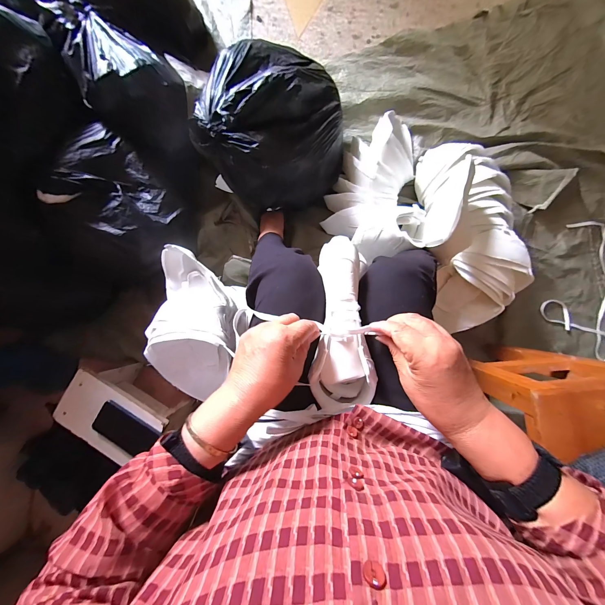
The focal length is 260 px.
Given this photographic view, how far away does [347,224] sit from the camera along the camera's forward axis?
0.707m

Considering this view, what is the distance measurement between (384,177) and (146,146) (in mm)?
619

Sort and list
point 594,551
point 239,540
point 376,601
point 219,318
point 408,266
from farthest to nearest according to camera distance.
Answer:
point 219,318
point 408,266
point 594,551
point 239,540
point 376,601

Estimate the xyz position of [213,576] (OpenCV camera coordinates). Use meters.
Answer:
(-0.057, 0.173, 0.163)

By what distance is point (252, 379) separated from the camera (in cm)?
27.2

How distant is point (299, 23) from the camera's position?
0.857 metres

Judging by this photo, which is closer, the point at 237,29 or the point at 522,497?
the point at 522,497

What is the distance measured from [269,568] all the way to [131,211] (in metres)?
0.719

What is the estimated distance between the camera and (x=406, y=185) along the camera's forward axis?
2.576 ft

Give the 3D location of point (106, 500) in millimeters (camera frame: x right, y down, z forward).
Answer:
(-173, 174, 227)

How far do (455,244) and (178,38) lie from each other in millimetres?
1004

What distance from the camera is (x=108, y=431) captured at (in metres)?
0.621

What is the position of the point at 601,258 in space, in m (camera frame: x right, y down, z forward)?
(0.894, -0.131, 0.771)

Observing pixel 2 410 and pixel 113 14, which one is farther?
pixel 2 410

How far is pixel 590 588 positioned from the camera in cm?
20.5

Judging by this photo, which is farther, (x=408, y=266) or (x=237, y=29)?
(x=237, y=29)

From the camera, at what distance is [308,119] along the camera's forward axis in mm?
641

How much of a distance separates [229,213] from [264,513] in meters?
0.811

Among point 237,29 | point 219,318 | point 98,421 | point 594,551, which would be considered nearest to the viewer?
point 594,551

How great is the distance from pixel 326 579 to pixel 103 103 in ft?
3.003

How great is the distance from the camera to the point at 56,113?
25.45 inches

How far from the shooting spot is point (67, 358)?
915 millimetres

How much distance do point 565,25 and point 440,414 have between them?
1.274 metres
